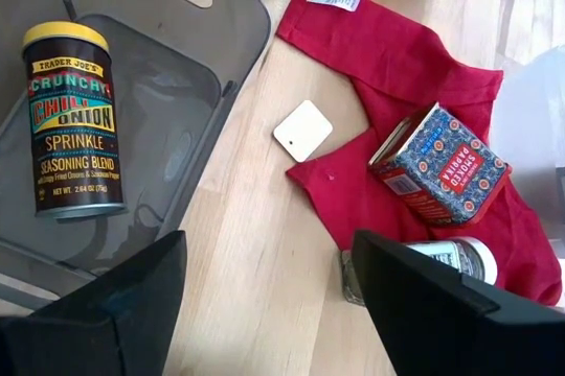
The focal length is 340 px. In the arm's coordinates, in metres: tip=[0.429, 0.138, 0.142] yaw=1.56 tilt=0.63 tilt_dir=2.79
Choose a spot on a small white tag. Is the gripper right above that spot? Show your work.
Small white tag: at (301, 130)
Going straight down, the gripper lands at: (204, 257)
Offset right in the picture ≈ 0.078 m
Offset up in the picture ≈ 0.107 m
Picture right, in the arm's axes = (cos(yaw), sin(yaw)) = (cos(1.56), sin(1.56)) = (0.011, 1.000)
Picture up, in the arm's axes = (-sin(yaw), cos(yaw)) = (-1.000, 0.011)
Move = offset right · picture right + offset up · picture up = 0.078 · (0.011, 1.000) + 0.107 · (-1.000, 0.011) = (-0.106, 0.079) m
Goal = tip + move = (0.429, 0.138) + (-0.106, 0.079) = (0.323, 0.217) m
Length of the move = √((-0.106)² + 0.079²) = 0.132 m
Lined up (within 0.02 m)? 0.132 ≥ 0.02, so no
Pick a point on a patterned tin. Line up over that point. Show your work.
Patterned tin: at (438, 162)
Going straight down, the gripper lands at: (204, 257)
Offset right in the picture ≈ 0.170 m
Offset up in the picture ≈ 0.072 m
Picture right, in the arm's axes = (cos(yaw), sin(yaw)) = (cos(1.56), sin(1.56)) = (0.011, 1.000)
Picture up, in the arm's axes = (-sin(yaw), cos(yaw)) = (-1.000, 0.011)
Move = offset right · picture right + offset up · picture up = 0.170 · (0.011, 1.000) + 0.072 · (-1.000, 0.011) = (-0.070, 0.171) m
Goal = tip + move = (0.429, 0.138) + (-0.070, 0.171) = (0.359, 0.309) m
Length of the move = √((-0.070)² + 0.171²) = 0.185 m
Lined up to begin with (within 0.02 m)? 0.185 ≥ 0.02, so no
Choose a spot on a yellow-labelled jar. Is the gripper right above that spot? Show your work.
Yellow-labelled jar: at (73, 119)
Going straight down, the gripper lands at: (204, 257)
Offset right in the picture ≈ -0.084 m
Offset up in the picture ≈ 0.072 m
Picture right, in the arm's axes = (cos(yaw), sin(yaw)) = (cos(1.56), sin(1.56)) = (0.011, 1.000)
Picture up, in the arm's axes = (-sin(yaw), cos(yaw)) = (-1.000, 0.011)
Move = offset right · picture right + offset up · picture up = -0.084 · (0.011, 1.000) + 0.072 · (-1.000, 0.011) = (-0.073, -0.083) m
Goal = tip + move = (0.429, 0.138) + (-0.073, -0.083) = (0.356, 0.055) m
Length of the move = √((-0.073)² + (-0.083)²) = 0.111 m
Lined up (within 0.02 m)? 0.111 ≥ 0.02, so no
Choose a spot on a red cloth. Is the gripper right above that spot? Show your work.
Red cloth: at (394, 72)
Going straight down, the gripper lands at: (204, 257)
Offset right in the picture ≈ 0.164 m
Offset up in the picture ≈ 0.165 m
Picture right, in the arm's axes = (cos(yaw), sin(yaw)) = (cos(1.56), sin(1.56)) = (0.011, 1.000)
Picture up, in the arm's axes = (-sin(yaw), cos(yaw)) = (-1.000, 0.011)
Move = offset right · picture right + offset up · picture up = 0.164 · (0.011, 1.000) + 0.165 · (-1.000, 0.011) = (-0.163, 0.166) m
Goal = tip + move = (0.429, 0.138) + (-0.163, 0.166) = (0.266, 0.304) m
Length of the move = √((-0.163)² + 0.166²) = 0.233 m
Lined up (within 0.02 m)? 0.233 ≥ 0.02, so no
